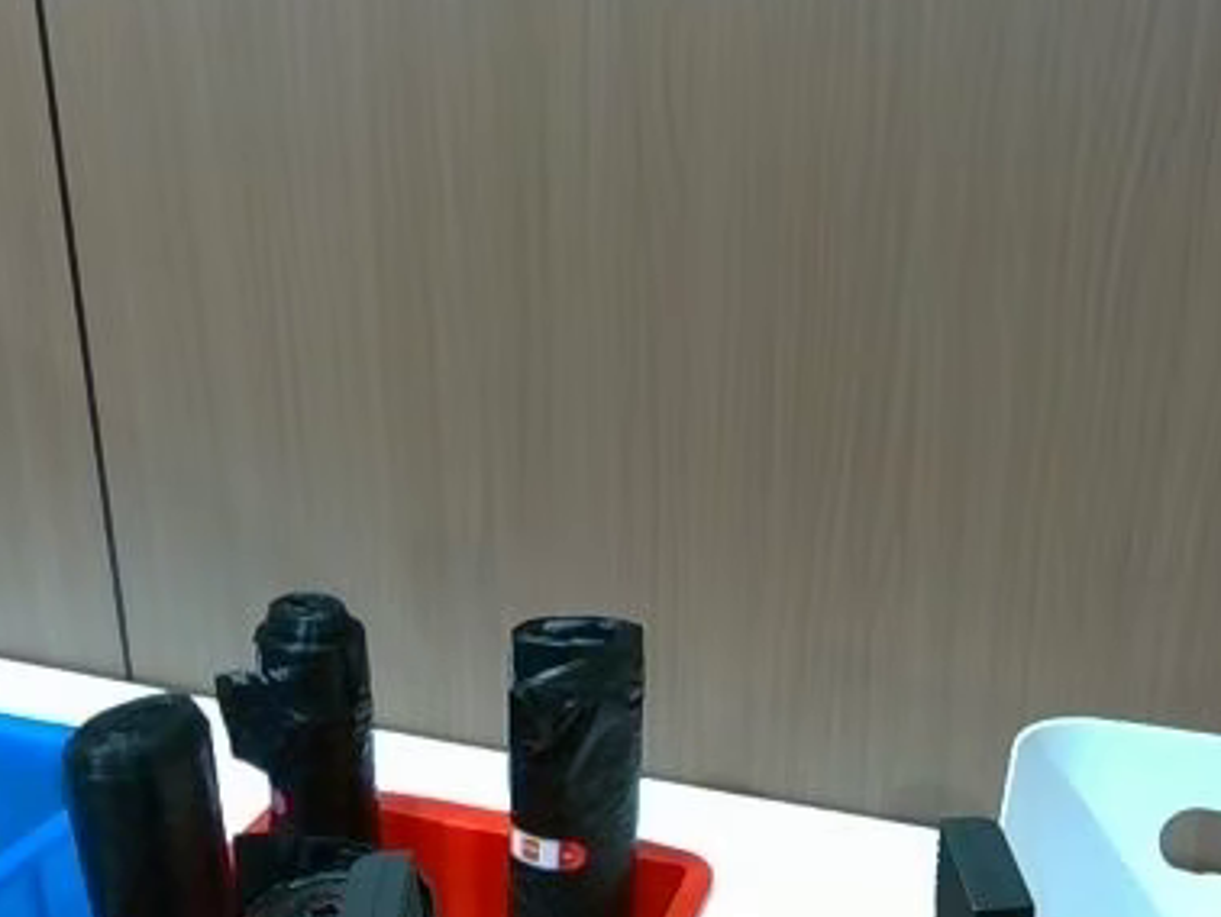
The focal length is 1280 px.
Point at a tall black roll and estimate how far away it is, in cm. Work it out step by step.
Pixel: (573, 708)
Opposite edges: (515, 847), (631, 847)
Size in the image = 631 − 515 = 116 px
True size ≈ 4.0 cm
Distance from the camera = focal length × true size / size in the image = 1280 × 4.0 / 116 = 44.1 cm
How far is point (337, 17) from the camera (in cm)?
58.6
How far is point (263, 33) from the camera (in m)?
0.600
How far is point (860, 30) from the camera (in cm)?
51.7
